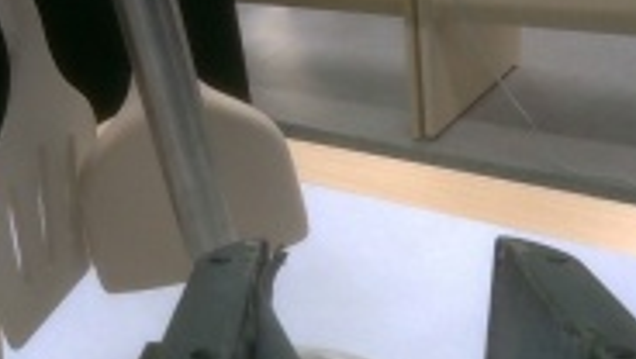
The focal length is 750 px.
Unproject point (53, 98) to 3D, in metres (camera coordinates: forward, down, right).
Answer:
(0.261, -0.028, -0.091)

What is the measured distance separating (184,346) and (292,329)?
0.345m

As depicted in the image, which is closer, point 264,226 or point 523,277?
point 523,277

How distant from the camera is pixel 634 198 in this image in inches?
63.93

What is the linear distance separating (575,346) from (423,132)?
6.180ft

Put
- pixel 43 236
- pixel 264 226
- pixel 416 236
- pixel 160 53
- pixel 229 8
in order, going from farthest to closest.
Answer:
pixel 229 8 → pixel 416 236 → pixel 264 226 → pixel 43 236 → pixel 160 53

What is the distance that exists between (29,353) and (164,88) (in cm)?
25.0

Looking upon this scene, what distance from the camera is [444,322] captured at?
1.322ft

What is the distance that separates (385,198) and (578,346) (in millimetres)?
481

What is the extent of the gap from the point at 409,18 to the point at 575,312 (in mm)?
1787

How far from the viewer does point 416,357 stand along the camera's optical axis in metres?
0.382

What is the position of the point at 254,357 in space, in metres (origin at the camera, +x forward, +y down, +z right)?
(0.078, 0.019, -0.007)

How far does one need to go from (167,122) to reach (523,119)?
6.092 ft

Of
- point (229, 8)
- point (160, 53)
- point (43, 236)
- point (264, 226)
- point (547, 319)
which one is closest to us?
point (547, 319)

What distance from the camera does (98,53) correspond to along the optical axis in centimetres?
136.2

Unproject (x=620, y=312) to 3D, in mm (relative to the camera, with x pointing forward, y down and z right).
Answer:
(79, 14, 32)

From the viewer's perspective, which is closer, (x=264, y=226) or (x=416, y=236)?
(x=264, y=226)

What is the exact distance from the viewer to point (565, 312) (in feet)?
0.259

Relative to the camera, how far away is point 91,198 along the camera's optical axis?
29.0cm

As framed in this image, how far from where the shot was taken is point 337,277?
450 mm

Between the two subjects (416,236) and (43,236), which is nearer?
(43,236)

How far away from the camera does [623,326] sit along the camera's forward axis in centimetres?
7.6

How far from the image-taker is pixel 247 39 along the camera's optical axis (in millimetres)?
2753
